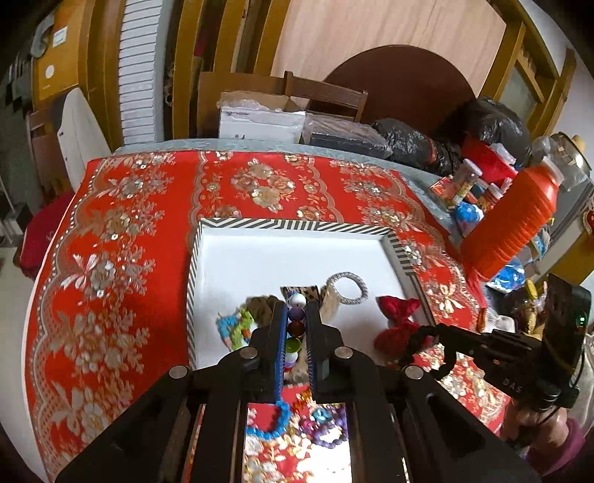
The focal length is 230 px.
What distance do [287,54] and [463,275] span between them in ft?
3.627

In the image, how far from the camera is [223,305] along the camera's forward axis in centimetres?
26.5

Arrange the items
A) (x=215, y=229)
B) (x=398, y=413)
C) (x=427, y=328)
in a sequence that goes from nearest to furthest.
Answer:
(x=398, y=413)
(x=427, y=328)
(x=215, y=229)

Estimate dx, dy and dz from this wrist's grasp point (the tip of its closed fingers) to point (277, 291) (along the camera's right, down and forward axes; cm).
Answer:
(-2.6, 2.0, 16.7)

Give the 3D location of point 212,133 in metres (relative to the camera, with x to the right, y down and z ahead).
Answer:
(-0.372, -0.504, 0.855)

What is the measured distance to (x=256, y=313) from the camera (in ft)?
0.828

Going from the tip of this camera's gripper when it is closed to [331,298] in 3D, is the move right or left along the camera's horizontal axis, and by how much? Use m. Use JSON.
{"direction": "right", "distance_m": 0.042}

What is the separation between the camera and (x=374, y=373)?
0.216 ft

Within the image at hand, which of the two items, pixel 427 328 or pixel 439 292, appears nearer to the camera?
pixel 427 328

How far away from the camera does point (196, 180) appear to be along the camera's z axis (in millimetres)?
402

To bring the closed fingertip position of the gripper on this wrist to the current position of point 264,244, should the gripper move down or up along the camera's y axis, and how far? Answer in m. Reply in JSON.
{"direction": "up", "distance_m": 0.042}

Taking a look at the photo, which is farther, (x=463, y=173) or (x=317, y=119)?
(x=317, y=119)

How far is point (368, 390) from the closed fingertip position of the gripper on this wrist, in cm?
7.6

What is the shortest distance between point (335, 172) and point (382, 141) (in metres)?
0.345

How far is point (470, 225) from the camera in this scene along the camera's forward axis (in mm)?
524

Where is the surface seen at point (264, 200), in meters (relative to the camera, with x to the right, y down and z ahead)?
(-0.060, -0.090, 0.409)

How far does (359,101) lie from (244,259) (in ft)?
3.003

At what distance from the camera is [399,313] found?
30.2cm

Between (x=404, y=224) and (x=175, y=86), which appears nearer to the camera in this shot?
(x=404, y=224)

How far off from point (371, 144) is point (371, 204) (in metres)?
0.332

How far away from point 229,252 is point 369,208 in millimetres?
317

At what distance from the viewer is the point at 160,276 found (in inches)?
10.49

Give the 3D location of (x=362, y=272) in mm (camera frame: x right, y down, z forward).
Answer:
(104, 36, 354)

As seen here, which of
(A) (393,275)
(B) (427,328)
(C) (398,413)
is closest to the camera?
(C) (398,413)

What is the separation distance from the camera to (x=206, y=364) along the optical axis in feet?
0.703

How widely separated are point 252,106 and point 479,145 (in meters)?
1.093

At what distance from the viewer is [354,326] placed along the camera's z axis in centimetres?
29.0
